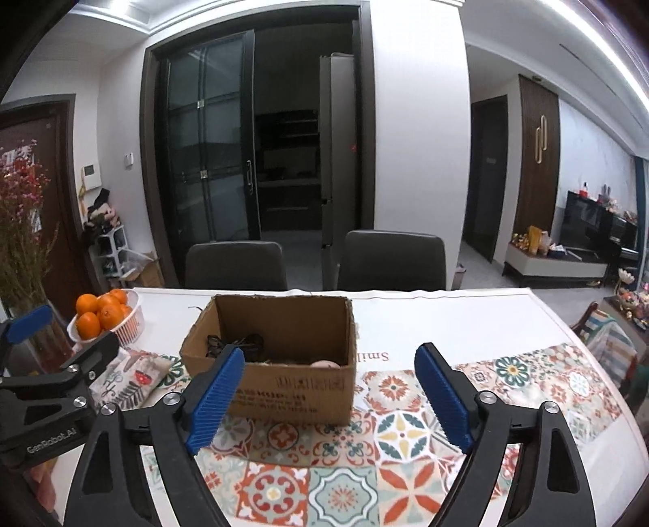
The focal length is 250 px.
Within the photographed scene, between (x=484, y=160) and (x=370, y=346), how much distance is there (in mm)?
3326

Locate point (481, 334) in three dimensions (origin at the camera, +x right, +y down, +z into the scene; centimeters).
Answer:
(36.6, 13.1, 50.7)

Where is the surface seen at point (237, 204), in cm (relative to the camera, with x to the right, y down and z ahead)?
(-59.1, -48.9, 151.0)

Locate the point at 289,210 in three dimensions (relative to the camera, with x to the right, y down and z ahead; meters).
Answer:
(-0.530, -0.943, 3.297)

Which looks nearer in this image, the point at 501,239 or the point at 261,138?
the point at 501,239

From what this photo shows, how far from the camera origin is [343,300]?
394 mm

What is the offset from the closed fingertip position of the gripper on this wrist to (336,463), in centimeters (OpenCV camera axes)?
(1.1, 22.1, 15.2)

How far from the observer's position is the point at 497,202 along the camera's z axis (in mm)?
2382

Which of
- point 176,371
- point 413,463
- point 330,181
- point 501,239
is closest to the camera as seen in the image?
point 413,463

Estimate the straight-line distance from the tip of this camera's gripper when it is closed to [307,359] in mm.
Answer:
351

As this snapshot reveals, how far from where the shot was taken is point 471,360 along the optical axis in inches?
17.32

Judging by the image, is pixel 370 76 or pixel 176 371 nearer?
pixel 176 371

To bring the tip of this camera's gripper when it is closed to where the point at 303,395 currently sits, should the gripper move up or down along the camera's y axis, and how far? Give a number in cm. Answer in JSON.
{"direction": "down", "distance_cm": 11.4}

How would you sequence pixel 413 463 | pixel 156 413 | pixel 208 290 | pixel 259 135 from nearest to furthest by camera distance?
1. pixel 156 413
2. pixel 413 463
3. pixel 208 290
4. pixel 259 135

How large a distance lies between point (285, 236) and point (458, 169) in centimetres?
246.9

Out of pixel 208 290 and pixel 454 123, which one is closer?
pixel 208 290

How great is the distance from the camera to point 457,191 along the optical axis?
4.285 feet

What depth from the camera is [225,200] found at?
4.905 ft

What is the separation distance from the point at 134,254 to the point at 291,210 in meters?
2.225

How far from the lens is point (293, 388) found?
29.1cm

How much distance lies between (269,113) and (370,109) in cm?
223.6

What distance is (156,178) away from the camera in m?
1.362

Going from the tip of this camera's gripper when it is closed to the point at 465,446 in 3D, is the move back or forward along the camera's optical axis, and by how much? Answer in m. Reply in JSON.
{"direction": "back", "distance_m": 0.072}

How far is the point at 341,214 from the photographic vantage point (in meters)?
1.642

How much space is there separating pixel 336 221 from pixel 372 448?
1515 millimetres

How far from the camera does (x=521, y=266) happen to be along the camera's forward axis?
1.936m

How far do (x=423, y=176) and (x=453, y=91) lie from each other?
60.6 cm
